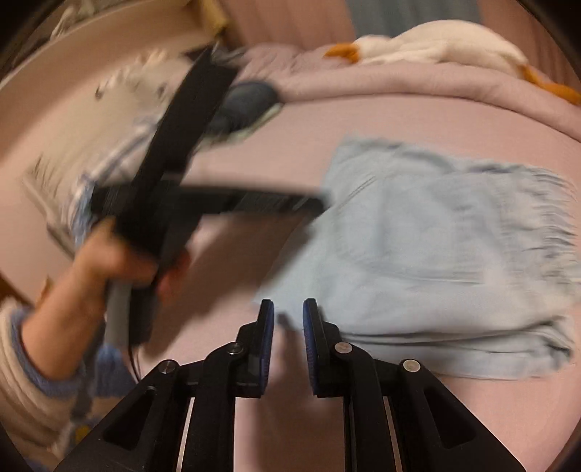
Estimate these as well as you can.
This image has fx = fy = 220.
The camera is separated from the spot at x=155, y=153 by 77 mm.
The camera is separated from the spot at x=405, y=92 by 351 mm.
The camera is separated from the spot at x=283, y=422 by 100 mm.
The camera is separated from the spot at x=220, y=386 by 54 mm.
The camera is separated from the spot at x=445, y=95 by 300 mm.
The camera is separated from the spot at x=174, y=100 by 71 mm.
